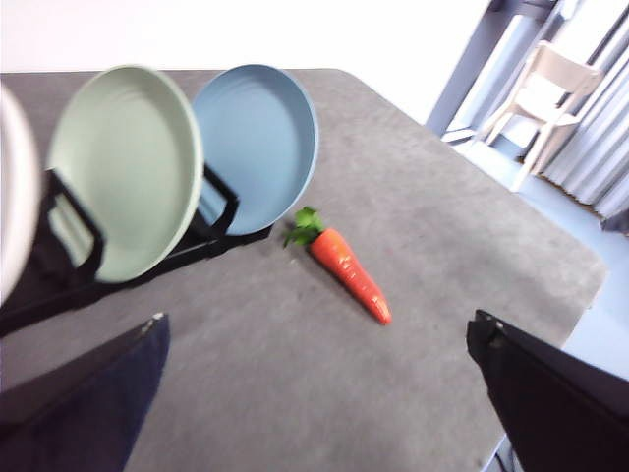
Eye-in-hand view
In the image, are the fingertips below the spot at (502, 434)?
No
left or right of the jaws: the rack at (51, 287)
Left
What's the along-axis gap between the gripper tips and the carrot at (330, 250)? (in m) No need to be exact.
Roughly 0.39 m
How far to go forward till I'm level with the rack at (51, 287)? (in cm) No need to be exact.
Roughly 25 cm
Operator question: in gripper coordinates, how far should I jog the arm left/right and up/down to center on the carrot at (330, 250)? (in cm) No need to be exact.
Right by 1 cm, down by 14 cm
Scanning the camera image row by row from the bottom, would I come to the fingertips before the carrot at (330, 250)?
Yes
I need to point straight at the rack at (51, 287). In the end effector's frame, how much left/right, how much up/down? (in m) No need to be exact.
Left by 0.25 m, down by 0.12 m
